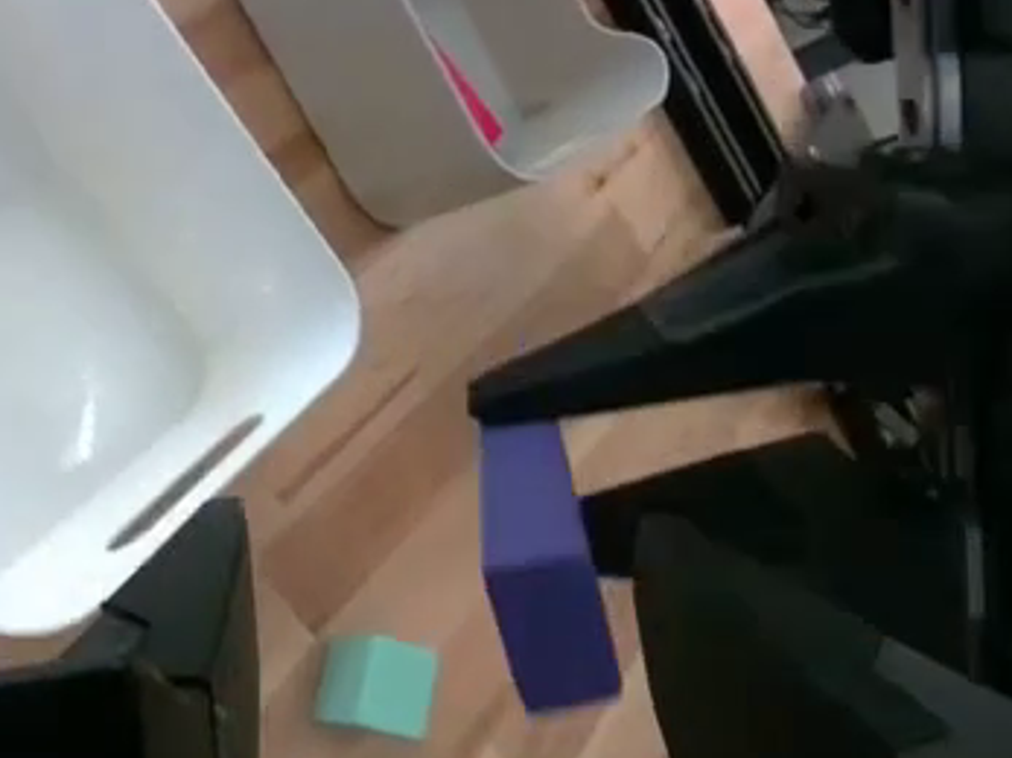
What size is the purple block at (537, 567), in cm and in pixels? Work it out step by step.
True size ≈ 5.9 cm
Opposite edges: (504, 431), (572, 705)
Size in the image = √((572 - 504)² + (705 - 431)²) = 282 px
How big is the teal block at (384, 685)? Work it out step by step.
True size ≈ 3.9 cm
Opposite edges: (324, 673), (433, 695)
Size in the image = √((433 - 324)² + (695 - 673)²) = 111 px
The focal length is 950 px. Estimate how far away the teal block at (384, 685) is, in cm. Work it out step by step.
Depth = focal length · true size / size in the image = 950 · 3.9 / 111 = 33.4 cm
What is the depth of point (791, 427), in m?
0.584
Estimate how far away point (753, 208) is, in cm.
57.2
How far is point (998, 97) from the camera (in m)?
0.178
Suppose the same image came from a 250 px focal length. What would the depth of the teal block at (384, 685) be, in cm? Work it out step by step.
Depth = focal length · true size / size in the image = 250 · 3.9 / 111 = 8.8 cm
